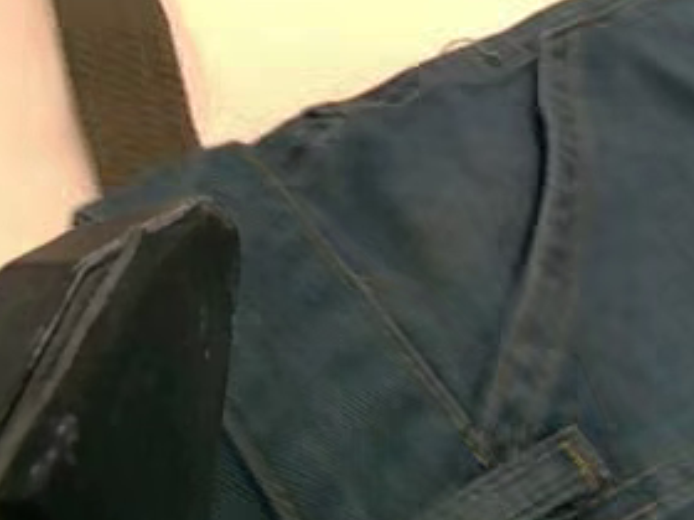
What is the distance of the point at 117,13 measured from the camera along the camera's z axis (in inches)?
11.55

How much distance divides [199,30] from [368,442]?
0.511 ft

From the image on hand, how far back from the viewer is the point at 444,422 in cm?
18.5

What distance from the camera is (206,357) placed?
0.094 metres

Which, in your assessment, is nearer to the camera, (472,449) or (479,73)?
(472,449)

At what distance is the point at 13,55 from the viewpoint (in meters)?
0.301

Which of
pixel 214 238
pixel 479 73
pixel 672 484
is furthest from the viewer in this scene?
pixel 479 73

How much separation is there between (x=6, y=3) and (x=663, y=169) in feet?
0.713

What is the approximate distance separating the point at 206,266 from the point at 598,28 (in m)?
0.195

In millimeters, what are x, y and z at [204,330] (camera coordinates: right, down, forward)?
(-13, 6, 94)

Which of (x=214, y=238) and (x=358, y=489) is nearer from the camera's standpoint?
(x=214, y=238)

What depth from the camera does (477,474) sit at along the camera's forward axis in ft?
0.584

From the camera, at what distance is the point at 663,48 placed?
25.0 centimetres

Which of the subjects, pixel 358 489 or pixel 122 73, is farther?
pixel 122 73

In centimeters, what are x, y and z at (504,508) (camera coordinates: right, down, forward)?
(2.8, 4.3, 17.4)

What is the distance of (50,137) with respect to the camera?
27.3 cm

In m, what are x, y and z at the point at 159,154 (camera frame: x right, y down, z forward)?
(-0.047, -0.027, 0.253)

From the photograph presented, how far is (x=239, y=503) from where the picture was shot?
0.615 ft

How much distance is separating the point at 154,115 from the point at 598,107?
116 mm

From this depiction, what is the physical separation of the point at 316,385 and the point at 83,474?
0.129 m

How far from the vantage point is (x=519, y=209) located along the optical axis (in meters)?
0.220

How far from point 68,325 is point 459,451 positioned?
0.396 ft

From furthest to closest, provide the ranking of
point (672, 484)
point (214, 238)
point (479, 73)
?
point (479, 73)
point (672, 484)
point (214, 238)
